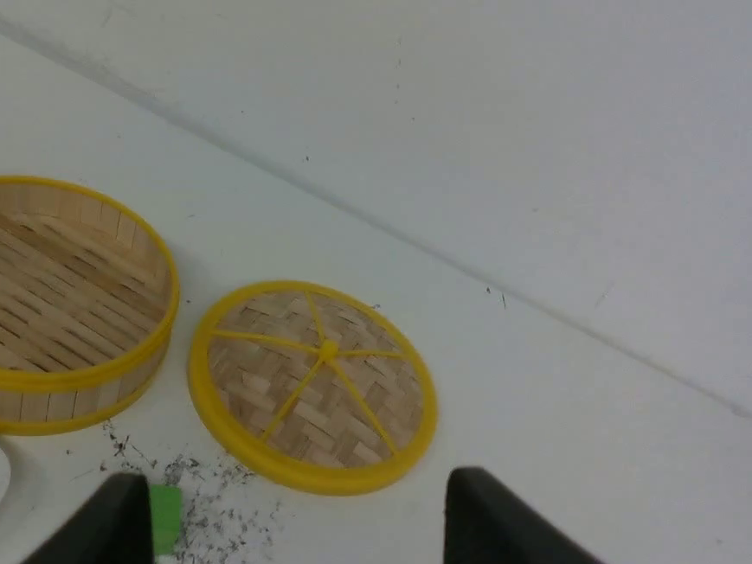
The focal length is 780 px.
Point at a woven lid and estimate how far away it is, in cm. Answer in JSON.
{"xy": [311, 383], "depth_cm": 63.1}
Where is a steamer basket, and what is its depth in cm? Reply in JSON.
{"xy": [27, 282], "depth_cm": 64.3}
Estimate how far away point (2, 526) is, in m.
0.522
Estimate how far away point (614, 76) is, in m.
0.670
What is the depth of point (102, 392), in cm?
57.1
